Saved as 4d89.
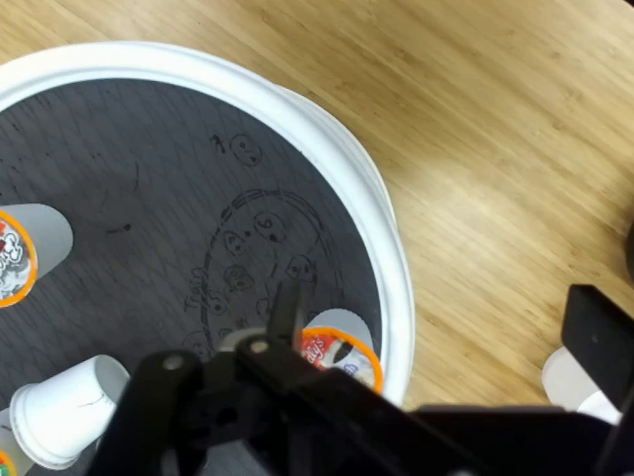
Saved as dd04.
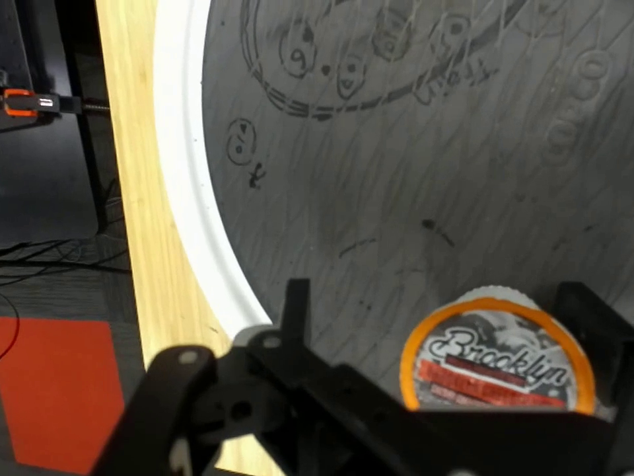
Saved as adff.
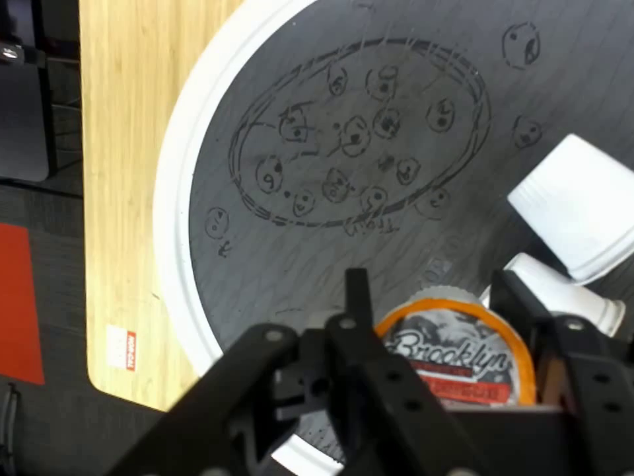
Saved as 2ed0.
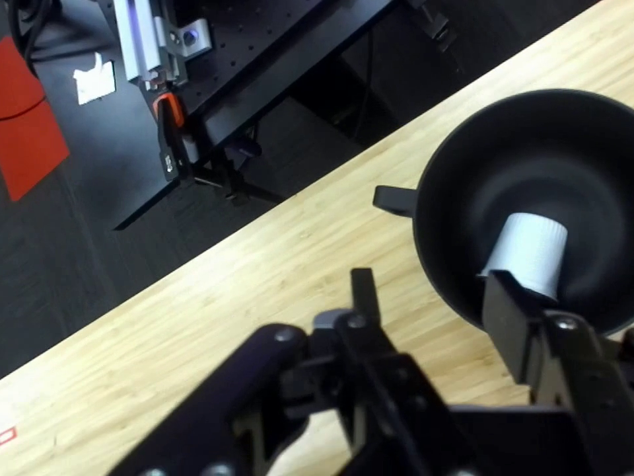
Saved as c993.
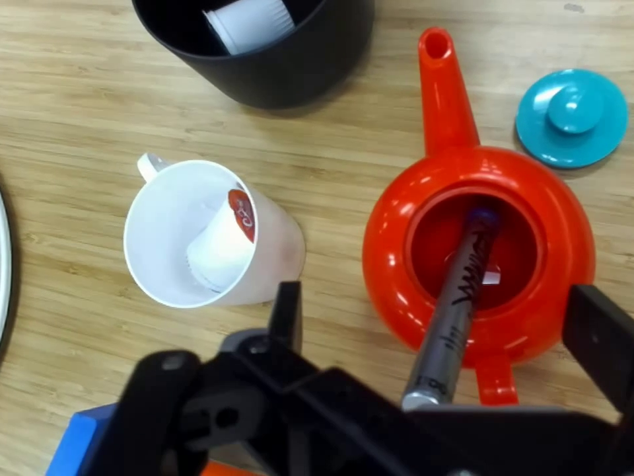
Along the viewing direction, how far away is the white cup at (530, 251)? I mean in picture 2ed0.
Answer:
I'd say 27.7 cm.
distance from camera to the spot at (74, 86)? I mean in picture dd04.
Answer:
Its depth is about 56.1 cm.
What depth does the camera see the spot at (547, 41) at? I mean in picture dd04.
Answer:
Looks like 14.3 cm.
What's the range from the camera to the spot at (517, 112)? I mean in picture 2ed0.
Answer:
25.4 cm, roughly.
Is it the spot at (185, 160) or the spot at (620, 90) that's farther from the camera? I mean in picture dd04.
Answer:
Farther: the spot at (185, 160)
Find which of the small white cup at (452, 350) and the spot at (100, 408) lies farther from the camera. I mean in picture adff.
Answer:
The spot at (100, 408) is more distant.
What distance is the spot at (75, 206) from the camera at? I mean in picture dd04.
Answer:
Depth: 59.0 cm.
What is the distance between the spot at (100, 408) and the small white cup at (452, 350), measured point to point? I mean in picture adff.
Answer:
roughly 199.1 cm
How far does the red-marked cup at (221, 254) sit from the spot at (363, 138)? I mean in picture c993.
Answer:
Straight line: 11.6 cm.
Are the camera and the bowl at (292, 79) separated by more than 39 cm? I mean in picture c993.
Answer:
No
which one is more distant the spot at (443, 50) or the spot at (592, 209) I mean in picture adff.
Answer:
Farther: the spot at (443, 50)
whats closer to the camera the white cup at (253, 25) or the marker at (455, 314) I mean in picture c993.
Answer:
The marker, by the look of it.
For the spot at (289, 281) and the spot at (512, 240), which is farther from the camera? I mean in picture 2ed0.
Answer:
The spot at (289, 281) is the more distant one.
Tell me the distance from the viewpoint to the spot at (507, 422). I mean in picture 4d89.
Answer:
The depth is 9.0 cm.
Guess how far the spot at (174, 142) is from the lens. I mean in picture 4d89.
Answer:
Its depth is about 25.3 cm.
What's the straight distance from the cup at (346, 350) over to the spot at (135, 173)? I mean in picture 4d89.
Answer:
About 14.3 cm.
